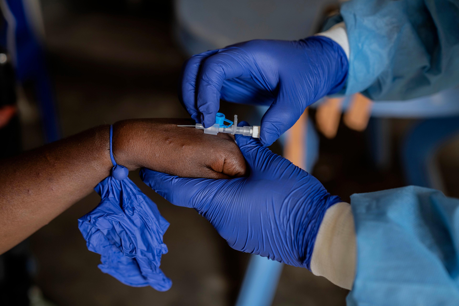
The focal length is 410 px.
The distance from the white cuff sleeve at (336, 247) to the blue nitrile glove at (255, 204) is 66 mm.
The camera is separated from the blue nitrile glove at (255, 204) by 311 mm.
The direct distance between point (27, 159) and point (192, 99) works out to 144 mm.
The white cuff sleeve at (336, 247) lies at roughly 283 mm from the camera.
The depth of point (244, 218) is 314 mm.
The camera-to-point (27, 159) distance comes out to 334 mm.
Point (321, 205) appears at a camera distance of 303 mm.
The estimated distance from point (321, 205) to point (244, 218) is 58 mm.
